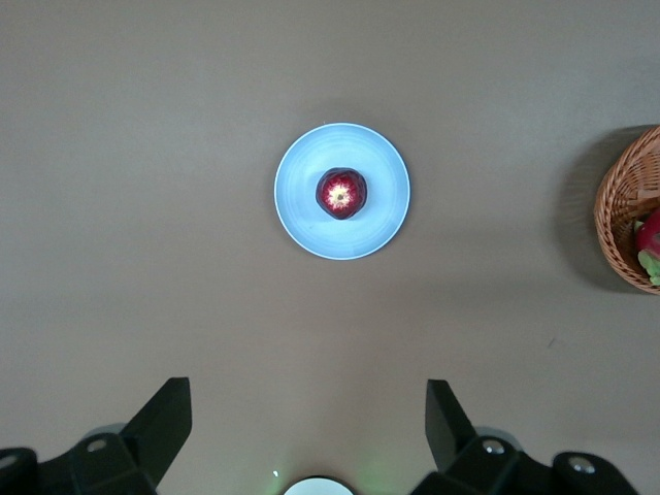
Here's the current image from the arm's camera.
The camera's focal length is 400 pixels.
Is the arm lined up on the apple at (x=342, y=186), give or take 50 millimetres? Return a boolean. -> false
The apple at (x=342, y=186) — how far ahead of the fingertips along the approach axis (millimeters)? -> 375 millimetres
